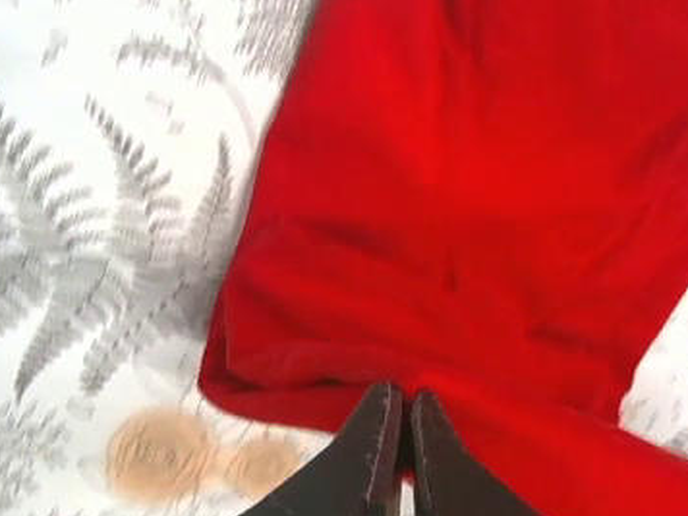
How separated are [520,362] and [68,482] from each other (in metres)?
0.18

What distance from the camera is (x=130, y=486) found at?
28.4 centimetres

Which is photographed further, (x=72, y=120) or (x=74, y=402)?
(x=74, y=402)

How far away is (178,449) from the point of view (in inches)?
11.33

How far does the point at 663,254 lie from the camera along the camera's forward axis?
0.33 meters

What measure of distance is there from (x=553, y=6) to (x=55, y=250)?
19.4cm

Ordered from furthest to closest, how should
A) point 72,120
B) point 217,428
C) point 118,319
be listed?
1. point 217,428
2. point 118,319
3. point 72,120

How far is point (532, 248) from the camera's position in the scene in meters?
0.30

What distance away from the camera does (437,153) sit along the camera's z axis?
10.85 inches

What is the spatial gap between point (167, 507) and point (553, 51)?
0.23 m

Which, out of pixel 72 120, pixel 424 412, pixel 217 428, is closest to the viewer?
pixel 424 412

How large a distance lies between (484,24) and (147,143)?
12.3cm

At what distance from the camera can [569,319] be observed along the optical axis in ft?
1.05

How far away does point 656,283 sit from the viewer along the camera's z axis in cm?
33.5

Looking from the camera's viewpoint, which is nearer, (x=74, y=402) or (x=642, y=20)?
(x=74, y=402)

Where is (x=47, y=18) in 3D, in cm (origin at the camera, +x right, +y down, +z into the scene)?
(-8.7, -7.0, 23.6)

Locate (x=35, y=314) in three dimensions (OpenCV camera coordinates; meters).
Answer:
(-0.101, 0.019, 0.257)

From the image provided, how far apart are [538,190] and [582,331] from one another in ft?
0.24

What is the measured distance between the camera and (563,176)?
299 mm

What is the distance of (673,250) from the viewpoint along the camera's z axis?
0.33 meters

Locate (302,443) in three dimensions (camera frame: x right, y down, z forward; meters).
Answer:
(-0.017, 0.076, 0.306)

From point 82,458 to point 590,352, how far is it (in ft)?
0.70

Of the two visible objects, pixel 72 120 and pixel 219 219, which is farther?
pixel 219 219
